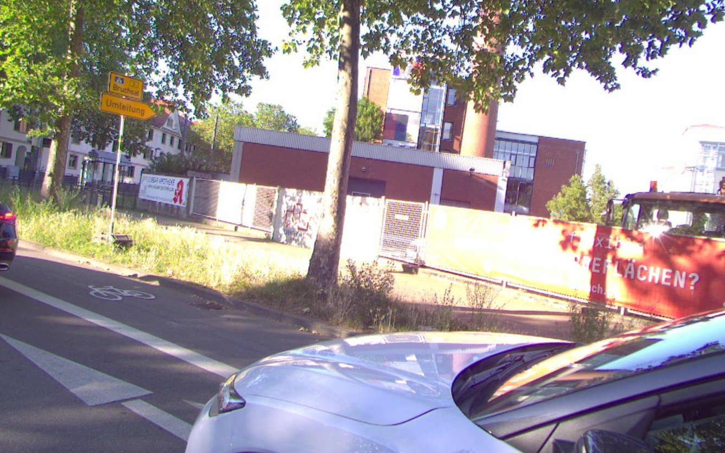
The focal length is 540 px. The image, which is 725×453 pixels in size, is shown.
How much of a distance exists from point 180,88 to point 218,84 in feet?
4.81

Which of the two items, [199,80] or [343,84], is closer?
[343,84]

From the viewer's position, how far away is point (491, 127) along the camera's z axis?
54362mm

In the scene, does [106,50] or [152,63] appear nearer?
[152,63]

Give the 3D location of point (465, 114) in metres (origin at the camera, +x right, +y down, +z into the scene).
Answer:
(10.63, -11.17, 55.43)

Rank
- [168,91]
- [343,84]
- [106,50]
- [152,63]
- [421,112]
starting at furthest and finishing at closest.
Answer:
[421,112]
[106,50]
[168,91]
[152,63]
[343,84]

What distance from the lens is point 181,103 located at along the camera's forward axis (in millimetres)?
19798

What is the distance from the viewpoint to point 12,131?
57290mm

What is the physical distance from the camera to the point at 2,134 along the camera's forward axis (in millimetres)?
56230

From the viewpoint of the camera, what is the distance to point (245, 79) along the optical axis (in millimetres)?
18287

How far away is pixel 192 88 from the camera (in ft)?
68.3

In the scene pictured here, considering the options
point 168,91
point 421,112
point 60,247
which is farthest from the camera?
point 421,112

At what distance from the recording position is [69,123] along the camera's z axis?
52.3ft

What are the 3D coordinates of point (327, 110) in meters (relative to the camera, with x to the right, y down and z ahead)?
(-3.55, -11.39, 54.68)

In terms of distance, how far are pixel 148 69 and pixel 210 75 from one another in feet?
14.9

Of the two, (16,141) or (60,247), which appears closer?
(60,247)

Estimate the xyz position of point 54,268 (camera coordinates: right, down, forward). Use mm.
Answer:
(-5012, 644, 8850)

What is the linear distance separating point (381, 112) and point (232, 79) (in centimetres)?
3442

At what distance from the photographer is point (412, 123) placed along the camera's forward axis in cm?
5407

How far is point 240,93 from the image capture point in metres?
18.2

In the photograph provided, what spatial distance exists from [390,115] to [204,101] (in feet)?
120

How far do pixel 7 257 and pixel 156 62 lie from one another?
48.9 ft

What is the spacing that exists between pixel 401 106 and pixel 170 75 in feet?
119
